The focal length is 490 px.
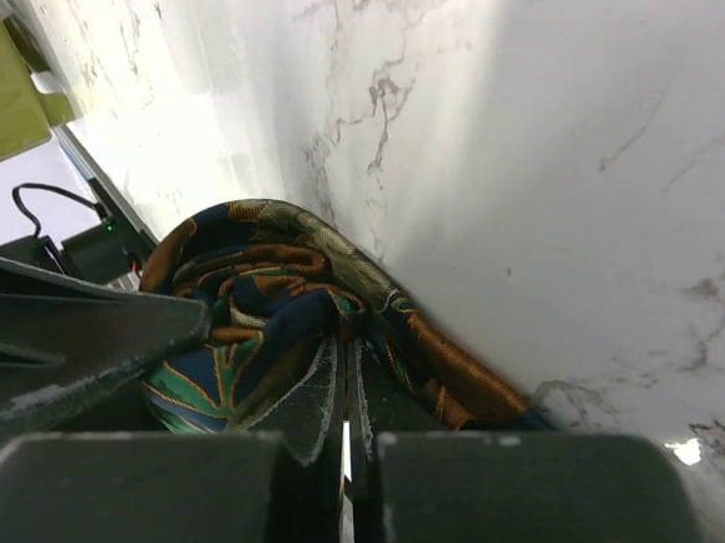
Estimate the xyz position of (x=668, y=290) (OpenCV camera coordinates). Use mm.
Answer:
(41, 3, 66)

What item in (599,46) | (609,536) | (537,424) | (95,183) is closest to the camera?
(609,536)

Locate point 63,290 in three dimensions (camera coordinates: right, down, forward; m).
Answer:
(-0.080, 0.005, 0.129)

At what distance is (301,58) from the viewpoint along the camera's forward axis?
0.355ft

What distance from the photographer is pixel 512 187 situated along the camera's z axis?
79 mm

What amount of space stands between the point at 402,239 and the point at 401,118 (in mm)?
29

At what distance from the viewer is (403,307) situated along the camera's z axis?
12.1 centimetres

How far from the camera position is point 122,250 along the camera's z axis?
1.705 feet

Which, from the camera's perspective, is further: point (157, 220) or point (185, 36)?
point (157, 220)

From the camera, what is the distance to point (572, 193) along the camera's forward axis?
0.231 feet

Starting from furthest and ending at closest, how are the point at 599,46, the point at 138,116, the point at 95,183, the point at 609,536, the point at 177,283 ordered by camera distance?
the point at 95,183
the point at 138,116
the point at 177,283
the point at 599,46
the point at 609,536

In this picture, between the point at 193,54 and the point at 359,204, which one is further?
the point at 193,54

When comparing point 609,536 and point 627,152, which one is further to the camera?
point 627,152

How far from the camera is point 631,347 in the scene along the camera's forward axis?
0.076m

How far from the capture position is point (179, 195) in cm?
27.1

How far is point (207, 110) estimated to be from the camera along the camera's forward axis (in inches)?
6.70

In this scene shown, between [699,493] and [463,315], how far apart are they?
0.051 metres

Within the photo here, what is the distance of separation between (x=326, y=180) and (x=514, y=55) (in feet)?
0.222

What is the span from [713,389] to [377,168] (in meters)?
0.071

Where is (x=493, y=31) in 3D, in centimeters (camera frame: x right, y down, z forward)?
(1.8, -3.3, 6.8)

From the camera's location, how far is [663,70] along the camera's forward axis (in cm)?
5.4

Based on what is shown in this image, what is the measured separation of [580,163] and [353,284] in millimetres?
75

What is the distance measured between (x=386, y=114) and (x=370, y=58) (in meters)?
0.011
